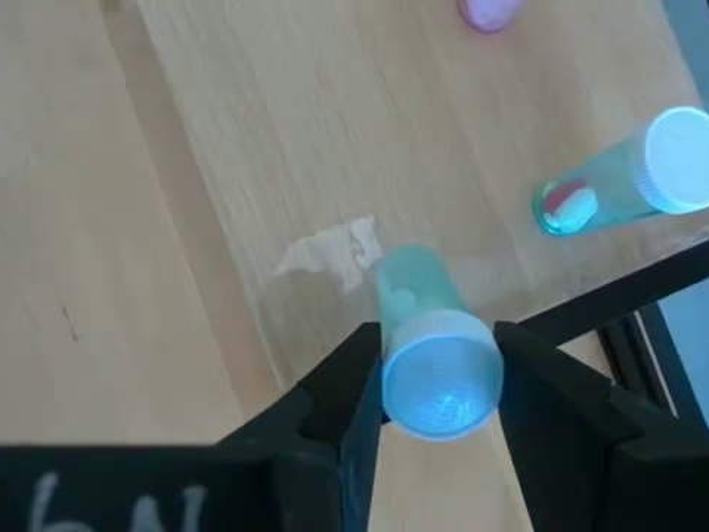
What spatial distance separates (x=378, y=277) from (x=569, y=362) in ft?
0.294

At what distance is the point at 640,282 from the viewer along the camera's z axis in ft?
0.478

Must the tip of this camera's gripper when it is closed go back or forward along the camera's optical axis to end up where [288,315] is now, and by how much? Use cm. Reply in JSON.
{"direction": "forward", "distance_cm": 5.4}

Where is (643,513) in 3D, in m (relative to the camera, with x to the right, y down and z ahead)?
(0.032, 0.027, 0.050)

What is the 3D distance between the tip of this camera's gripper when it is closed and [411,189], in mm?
77

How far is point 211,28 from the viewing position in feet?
0.550

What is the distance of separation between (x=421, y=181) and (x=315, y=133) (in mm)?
41

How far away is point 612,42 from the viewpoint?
187 millimetres

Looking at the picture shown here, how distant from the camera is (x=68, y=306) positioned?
11.51 inches

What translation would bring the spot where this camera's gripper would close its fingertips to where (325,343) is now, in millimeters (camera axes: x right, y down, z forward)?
(-27, 9, 54)

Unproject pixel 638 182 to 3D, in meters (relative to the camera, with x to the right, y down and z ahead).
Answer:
(0.075, -0.022, 0.120)

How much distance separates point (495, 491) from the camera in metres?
0.316

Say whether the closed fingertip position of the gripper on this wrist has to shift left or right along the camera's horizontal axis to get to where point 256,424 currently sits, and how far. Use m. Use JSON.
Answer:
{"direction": "left", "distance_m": 0.030}

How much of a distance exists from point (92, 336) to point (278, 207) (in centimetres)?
19.2

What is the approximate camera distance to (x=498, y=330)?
9.9 cm

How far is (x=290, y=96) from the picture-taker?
0.169m

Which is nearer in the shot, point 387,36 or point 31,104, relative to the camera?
point 387,36

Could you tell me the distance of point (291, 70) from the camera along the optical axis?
17.0 centimetres

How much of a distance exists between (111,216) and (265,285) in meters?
0.185

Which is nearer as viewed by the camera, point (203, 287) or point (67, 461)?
point (67, 461)

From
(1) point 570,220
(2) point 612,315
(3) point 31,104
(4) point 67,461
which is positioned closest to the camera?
(4) point 67,461

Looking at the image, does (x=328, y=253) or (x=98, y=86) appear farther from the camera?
(x=98, y=86)

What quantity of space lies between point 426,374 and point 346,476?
30mm

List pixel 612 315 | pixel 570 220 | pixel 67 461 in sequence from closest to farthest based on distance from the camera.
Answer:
pixel 67 461, pixel 612 315, pixel 570 220

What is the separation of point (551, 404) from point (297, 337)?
0.104 metres

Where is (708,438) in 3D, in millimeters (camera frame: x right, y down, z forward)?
(44, 21, 56)

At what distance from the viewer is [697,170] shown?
0.118 m
